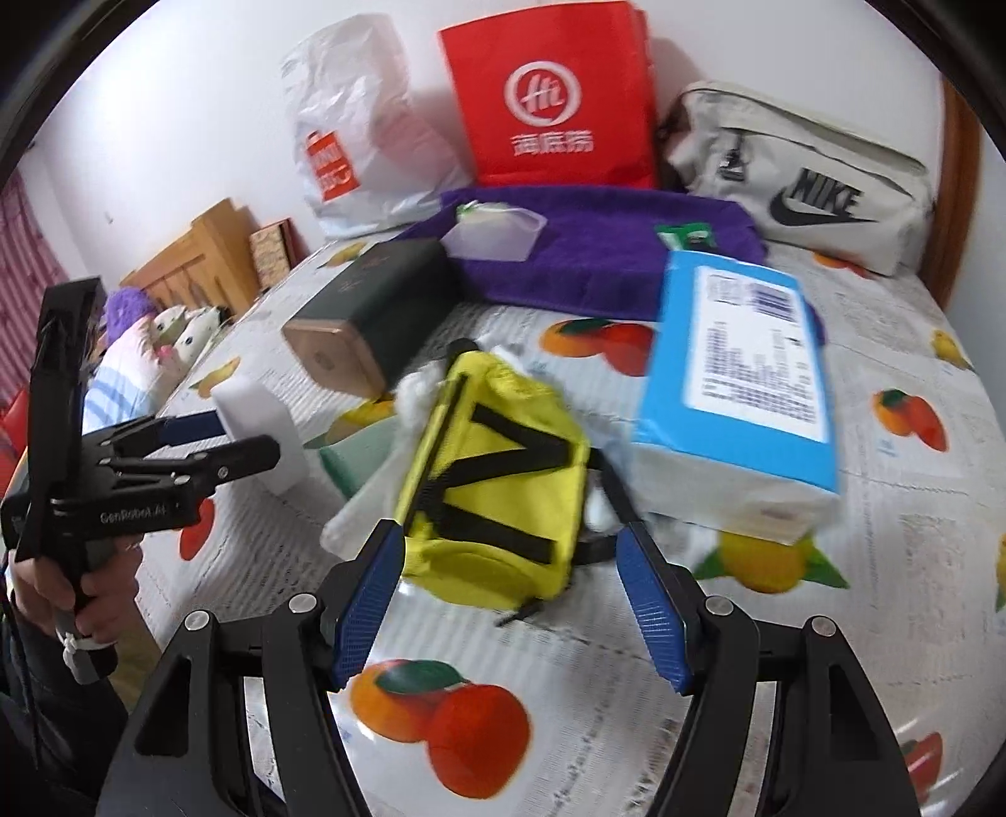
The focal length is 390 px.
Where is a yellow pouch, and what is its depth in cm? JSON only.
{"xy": [490, 503], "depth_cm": 15.5}
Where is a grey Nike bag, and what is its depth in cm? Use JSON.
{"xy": [762, 171], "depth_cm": 27.9}
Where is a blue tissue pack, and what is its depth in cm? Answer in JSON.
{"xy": [735, 432], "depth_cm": 12.9}
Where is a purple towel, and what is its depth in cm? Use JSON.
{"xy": [598, 256], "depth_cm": 32.8}
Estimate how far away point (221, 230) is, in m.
0.667
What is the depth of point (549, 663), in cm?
13.9
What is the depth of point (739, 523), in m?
0.149
